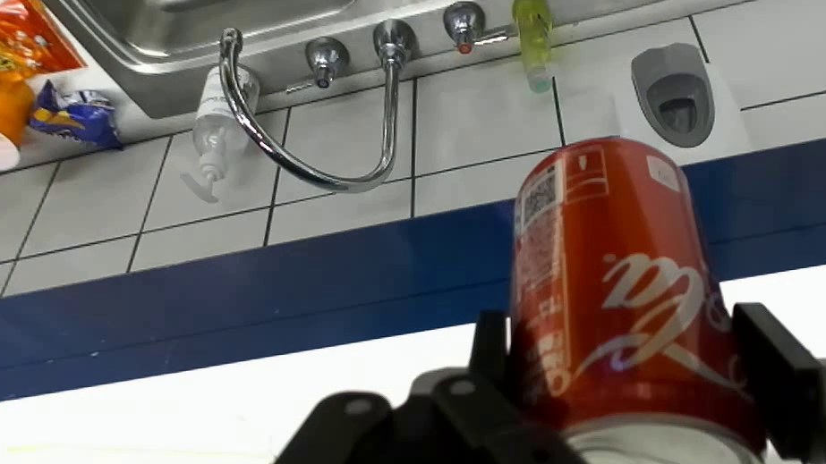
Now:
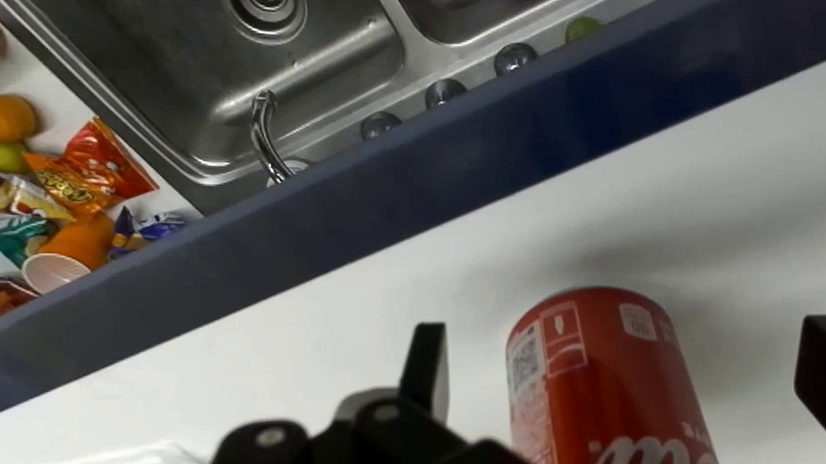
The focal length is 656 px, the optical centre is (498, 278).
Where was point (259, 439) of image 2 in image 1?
on the gripper
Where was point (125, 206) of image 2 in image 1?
[49, 80]
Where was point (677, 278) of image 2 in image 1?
hidden
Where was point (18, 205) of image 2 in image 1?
out of view
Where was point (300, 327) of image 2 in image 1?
[335, 369]
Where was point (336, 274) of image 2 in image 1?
[368, 349]
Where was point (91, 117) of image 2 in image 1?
out of view
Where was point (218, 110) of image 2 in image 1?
out of view
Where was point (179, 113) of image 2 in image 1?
out of view
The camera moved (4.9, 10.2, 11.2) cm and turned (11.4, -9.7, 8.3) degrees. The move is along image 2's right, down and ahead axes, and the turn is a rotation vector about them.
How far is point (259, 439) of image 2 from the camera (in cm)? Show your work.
Match in image 1: it moves with the camera, so can't triangulate
Depth by eye: about 10.6 cm
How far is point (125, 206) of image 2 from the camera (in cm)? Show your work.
Match in image 1: (49, 80)
Lens distortion: small
With the camera's turn undone = (49, 80) rotated by (-11.4, 9.7, -8.3) degrees = (194, 278)
Disparity in y = 278 - 206 = 72 px
Pixels from centre = 278 - 278 = 0 px
Depth = (focal length * move down - pixels from centre * move ahead) / disparity = (656 * 10.2 - 0 * 11.2) / 72 = (6691.2 - 0) / 72 = 6691.2 / 72 = 92.9 cm
